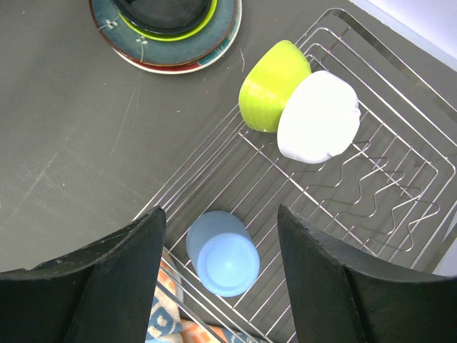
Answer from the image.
**Which side edge of the frame is the small white bowl at 319,121 farthest from: right or left?**
left

**Sliding a ruler held flat across the picture from its bottom edge upward, which of the light blue cup or the black round disc does the ruler reach first?**
the light blue cup

